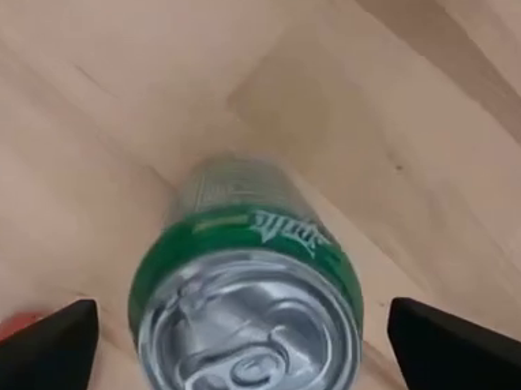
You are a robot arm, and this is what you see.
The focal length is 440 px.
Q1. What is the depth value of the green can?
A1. 9.7 centimetres

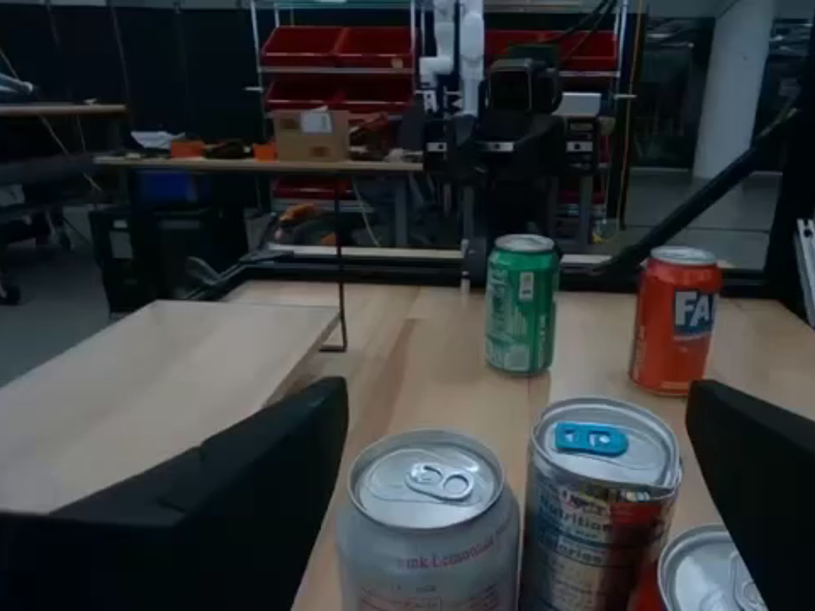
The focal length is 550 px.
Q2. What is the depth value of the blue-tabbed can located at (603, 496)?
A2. 17.5 centimetres

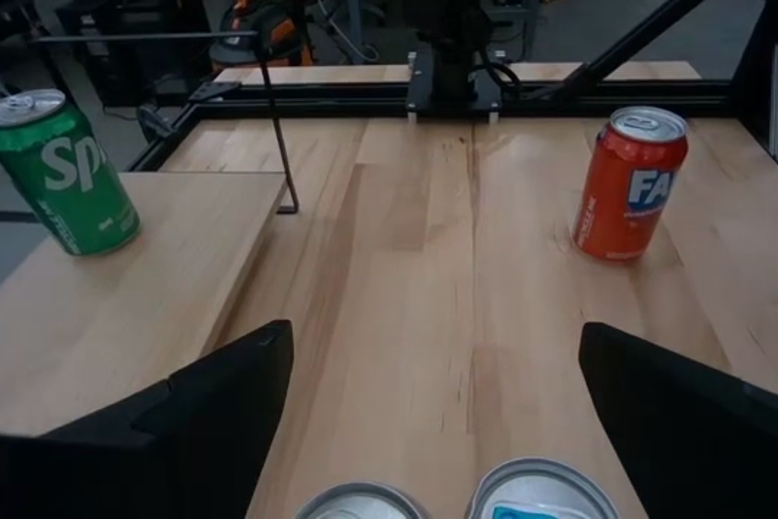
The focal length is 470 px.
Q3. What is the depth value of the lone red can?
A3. 35.5 centimetres

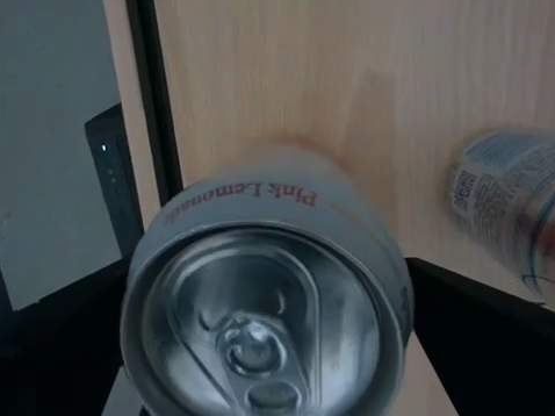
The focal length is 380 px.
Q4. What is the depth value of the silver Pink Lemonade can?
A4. 7.6 centimetres

